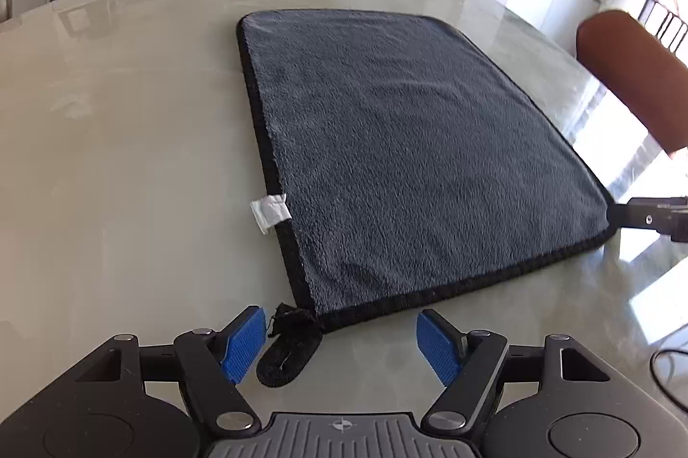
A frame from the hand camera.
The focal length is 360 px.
To grasp the small white tag at <270, 210>, the gripper must open about 1.9 cm.
Of the dark grey towel and the small white tag at <270, 210>, the lower depth value goes to the small white tag.
